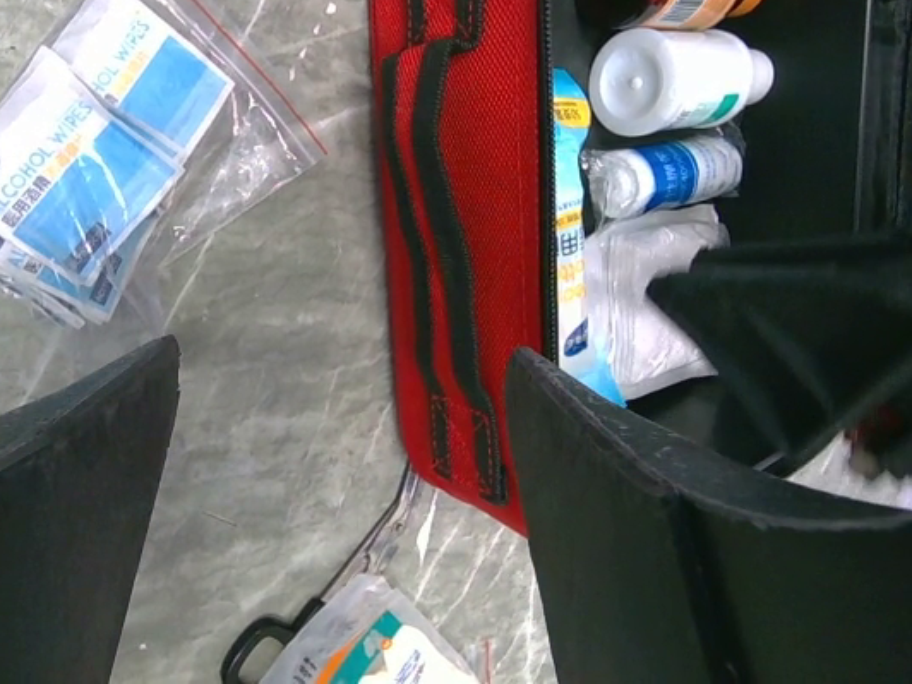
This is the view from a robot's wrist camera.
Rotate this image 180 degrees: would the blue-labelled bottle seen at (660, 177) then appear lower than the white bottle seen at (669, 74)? no
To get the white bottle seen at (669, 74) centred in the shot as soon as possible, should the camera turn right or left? right
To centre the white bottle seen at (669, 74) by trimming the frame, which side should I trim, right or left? left
